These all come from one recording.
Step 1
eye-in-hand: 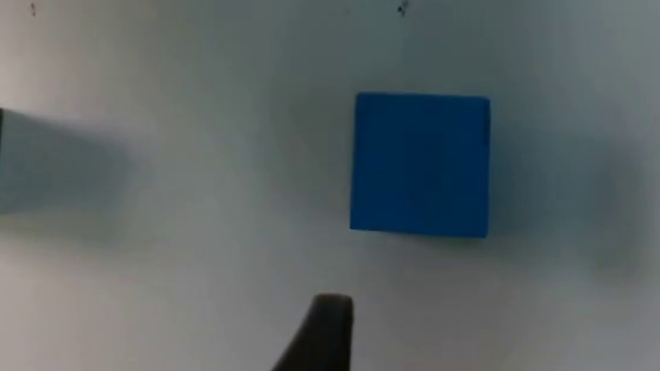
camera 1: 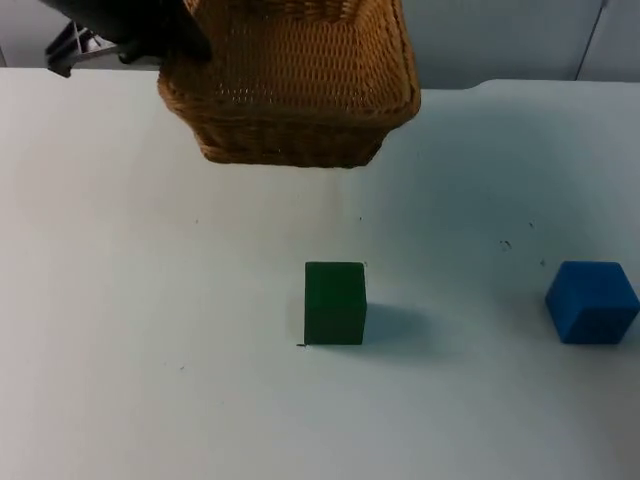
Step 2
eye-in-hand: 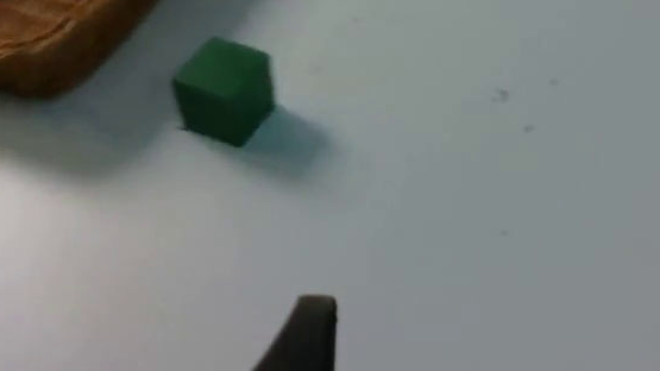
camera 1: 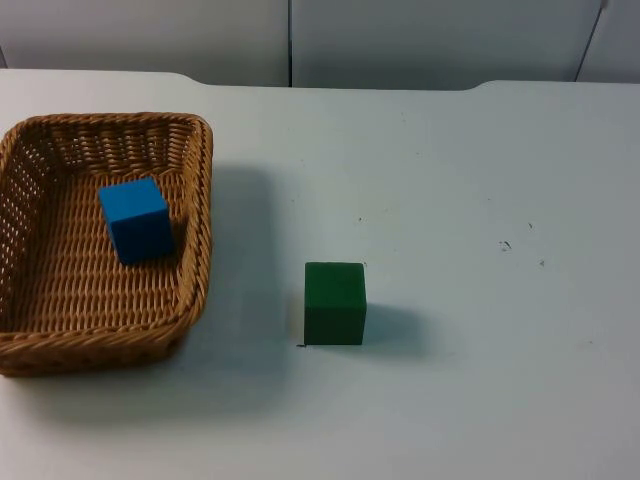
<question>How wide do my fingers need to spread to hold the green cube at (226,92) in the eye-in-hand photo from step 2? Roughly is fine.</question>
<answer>Measured across, the green cube at (226,92) in the eye-in-hand photo from step 2 comes to 78 mm.</answer>
